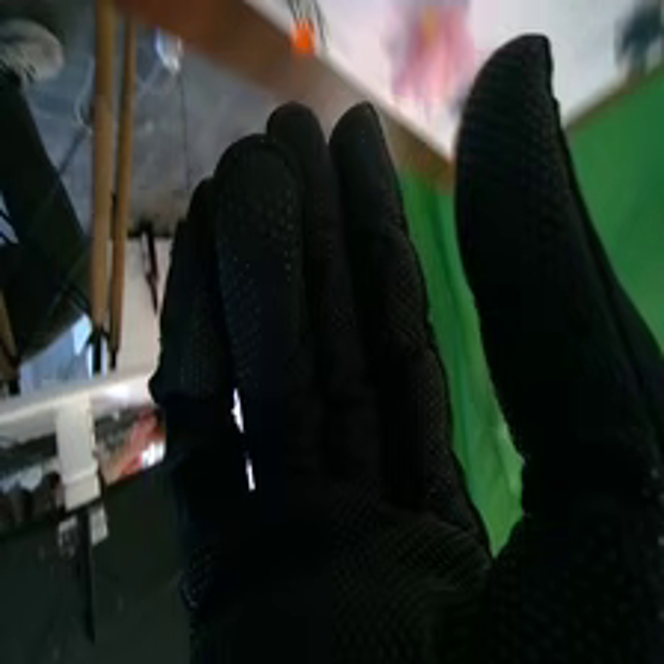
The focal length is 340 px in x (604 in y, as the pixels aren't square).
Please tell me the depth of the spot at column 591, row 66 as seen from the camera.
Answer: about 288 mm
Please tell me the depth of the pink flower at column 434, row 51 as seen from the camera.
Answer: about 203 mm
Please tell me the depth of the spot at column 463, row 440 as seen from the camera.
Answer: about 1328 mm
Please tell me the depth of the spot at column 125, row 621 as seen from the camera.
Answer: about 554 mm
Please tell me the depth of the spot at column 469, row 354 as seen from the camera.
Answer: about 1335 mm
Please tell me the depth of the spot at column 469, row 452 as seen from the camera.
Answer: about 1315 mm
